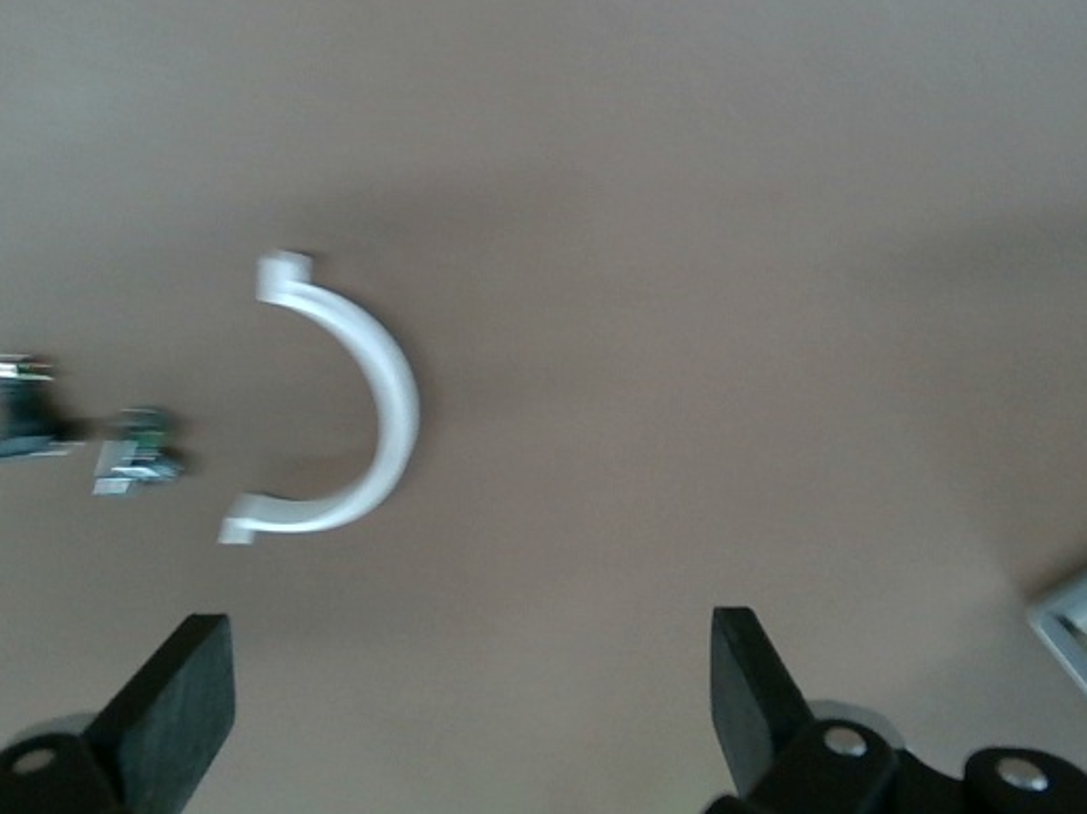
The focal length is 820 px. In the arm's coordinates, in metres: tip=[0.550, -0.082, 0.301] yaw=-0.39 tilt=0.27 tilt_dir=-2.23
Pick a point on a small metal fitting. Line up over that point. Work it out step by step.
Small metal fitting: pixel (135, 458)
Where the gripper would land: (548, 242)
Error right in the image ≈ -0.259 m
Error up in the image ≈ -0.135 m
Image right, in the arm's axes = (cos(yaw), sin(yaw)) = (cos(-0.39), sin(-0.39)) = (0.925, -0.380)
Image up, in the arm's axes = (-sin(yaw), cos(yaw)) = (0.380, 0.925)
Move = error right · image right + error up · image up = -0.259 · (0.925, -0.380) + (-0.135) · (0.380, 0.925) = (-0.291, -0.026) m
Goal = tip + move = (0.550, -0.082) + (-0.291, -0.026) = (0.259, -0.108) m
Distance to move = √((-0.291)² + (-0.026)²) = 0.292 m
Lined up already (within 0.02 m)? 0.292 ≥ 0.02, so no
